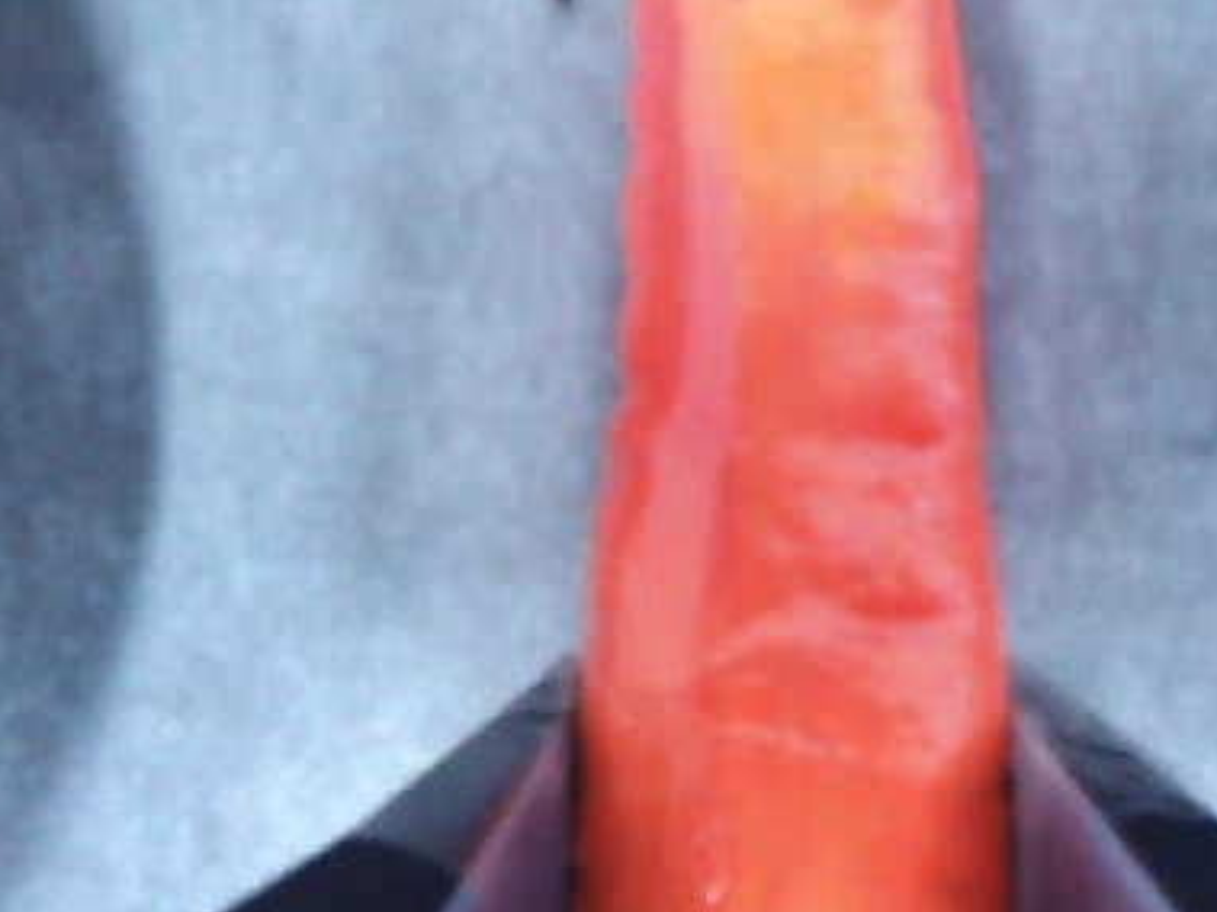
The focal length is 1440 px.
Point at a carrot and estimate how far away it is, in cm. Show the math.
Position in the image: (785, 435)
Endpoints: (611, 430), (980, 430)
Size in pixels = 980 - 611 = 369 px
True size ~ 2.9 cm
Distance from the camera = focal length * true size / size in pixels = 1440 * 2.9 / 369 = 11.3 cm
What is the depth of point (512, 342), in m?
0.143
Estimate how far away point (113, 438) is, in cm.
14.8
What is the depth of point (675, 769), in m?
0.107
